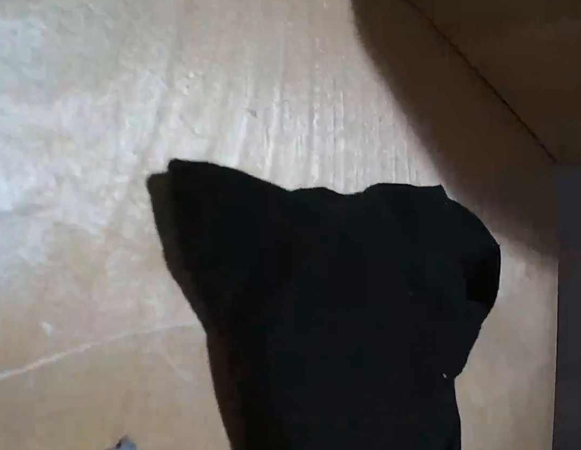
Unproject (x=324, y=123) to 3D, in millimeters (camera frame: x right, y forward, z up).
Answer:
(11, 180, 34)

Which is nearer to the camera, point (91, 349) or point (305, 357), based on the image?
point (91, 349)

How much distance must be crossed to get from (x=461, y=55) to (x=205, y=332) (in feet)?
0.745

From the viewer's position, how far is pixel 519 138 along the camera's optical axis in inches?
14.55

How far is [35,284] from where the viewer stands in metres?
0.098

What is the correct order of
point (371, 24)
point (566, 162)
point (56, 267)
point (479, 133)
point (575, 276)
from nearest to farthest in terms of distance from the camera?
point (56, 267) < point (371, 24) < point (479, 133) < point (566, 162) < point (575, 276)

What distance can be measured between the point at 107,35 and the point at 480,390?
10.13 inches

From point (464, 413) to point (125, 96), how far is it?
0.230m

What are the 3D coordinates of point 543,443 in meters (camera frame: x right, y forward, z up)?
(0.207, 0.392, -0.172)

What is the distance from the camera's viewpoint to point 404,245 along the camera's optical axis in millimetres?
199

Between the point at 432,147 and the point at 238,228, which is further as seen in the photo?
the point at 432,147

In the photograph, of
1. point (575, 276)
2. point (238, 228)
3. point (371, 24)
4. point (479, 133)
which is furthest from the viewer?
point (575, 276)

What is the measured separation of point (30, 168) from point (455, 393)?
8.86 inches

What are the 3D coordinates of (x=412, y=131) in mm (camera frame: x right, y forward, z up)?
(52, 232, 41)

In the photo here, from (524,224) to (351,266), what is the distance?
0.245m

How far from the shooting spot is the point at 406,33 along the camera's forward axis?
0.236 meters

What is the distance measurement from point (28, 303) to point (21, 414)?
0.070 ft

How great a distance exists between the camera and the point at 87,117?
0.364 ft

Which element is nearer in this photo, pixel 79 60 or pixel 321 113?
pixel 79 60

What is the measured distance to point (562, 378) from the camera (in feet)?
2.852

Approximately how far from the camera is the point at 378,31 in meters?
0.215

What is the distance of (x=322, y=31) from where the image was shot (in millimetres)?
184

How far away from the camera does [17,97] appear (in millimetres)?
99
